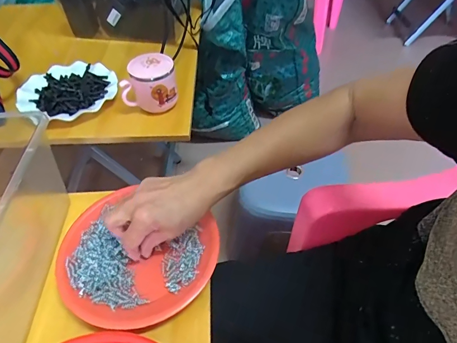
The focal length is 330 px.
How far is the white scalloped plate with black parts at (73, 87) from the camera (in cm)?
66.3
